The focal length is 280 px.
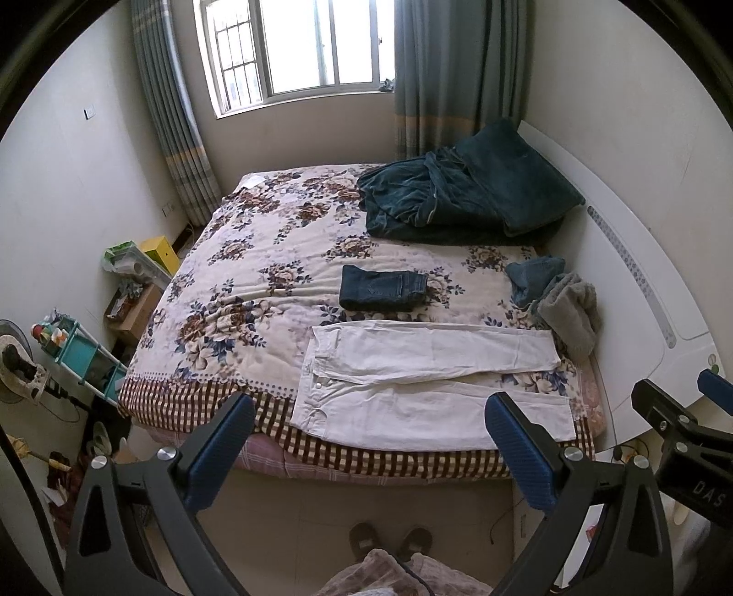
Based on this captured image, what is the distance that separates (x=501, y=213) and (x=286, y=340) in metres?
0.969

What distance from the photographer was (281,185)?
1.509 m

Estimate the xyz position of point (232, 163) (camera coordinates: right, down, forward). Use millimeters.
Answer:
(-1070, -1138, 1802)

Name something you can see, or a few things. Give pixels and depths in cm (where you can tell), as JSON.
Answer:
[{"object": "bed", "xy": [257, 284], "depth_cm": 101.3}, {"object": "white headboard", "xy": [642, 294]}]

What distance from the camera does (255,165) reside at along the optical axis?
5.987 feet

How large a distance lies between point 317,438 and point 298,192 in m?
1.277

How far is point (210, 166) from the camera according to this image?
5.930 ft

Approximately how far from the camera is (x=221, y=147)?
1688 millimetres

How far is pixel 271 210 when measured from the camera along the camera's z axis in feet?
4.398

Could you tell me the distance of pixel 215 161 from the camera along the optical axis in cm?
177.6

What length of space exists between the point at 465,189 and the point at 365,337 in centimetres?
80.0

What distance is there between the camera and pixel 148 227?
1.603 meters

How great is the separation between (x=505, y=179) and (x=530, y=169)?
0.413ft

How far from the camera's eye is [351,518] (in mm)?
841

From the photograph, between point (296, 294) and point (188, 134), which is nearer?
point (296, 294)

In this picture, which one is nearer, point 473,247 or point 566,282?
point 566,282

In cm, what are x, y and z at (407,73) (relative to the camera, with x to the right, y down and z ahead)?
(22.9, -137.9, 120.8)
